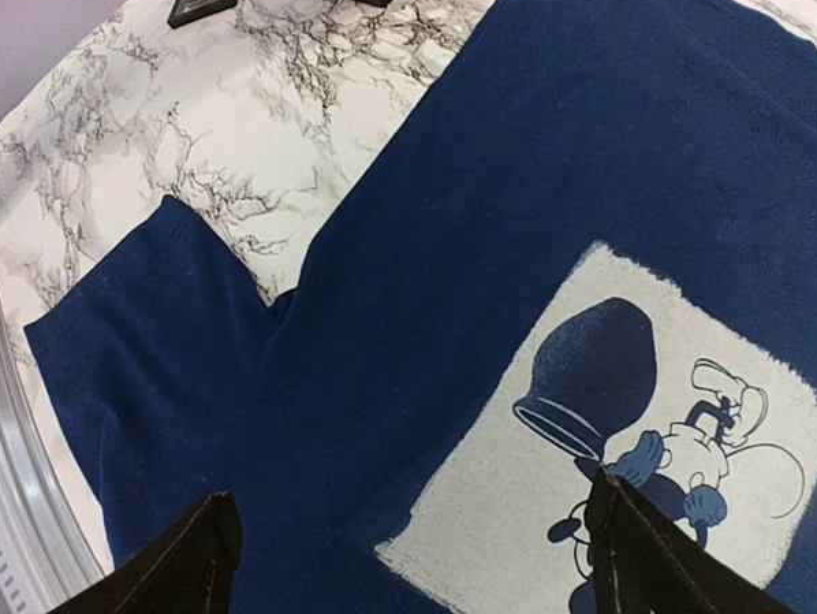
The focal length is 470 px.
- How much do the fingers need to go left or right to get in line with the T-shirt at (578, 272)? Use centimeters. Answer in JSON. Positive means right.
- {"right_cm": 8.7}
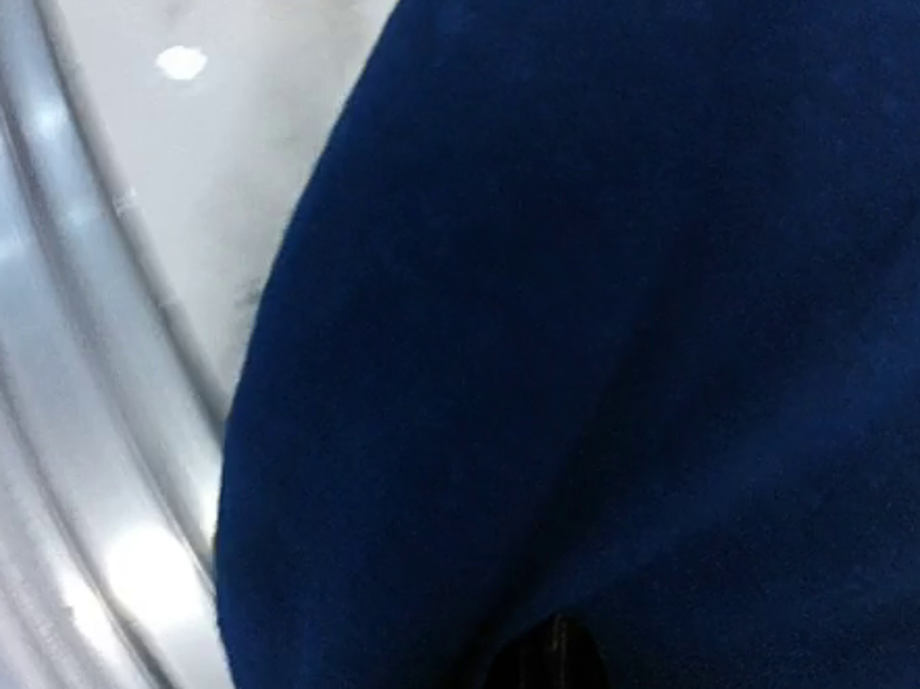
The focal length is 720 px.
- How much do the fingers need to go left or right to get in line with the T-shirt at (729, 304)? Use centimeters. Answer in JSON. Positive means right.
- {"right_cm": 2.6}
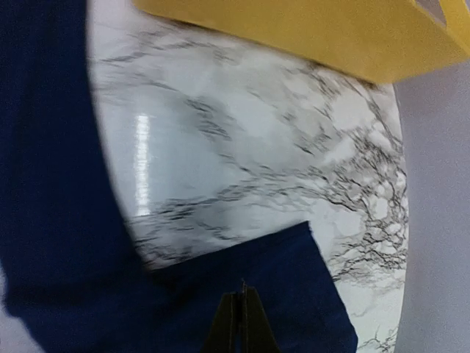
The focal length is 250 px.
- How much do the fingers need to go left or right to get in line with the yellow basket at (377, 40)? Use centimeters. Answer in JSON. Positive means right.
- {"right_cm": 10.6}
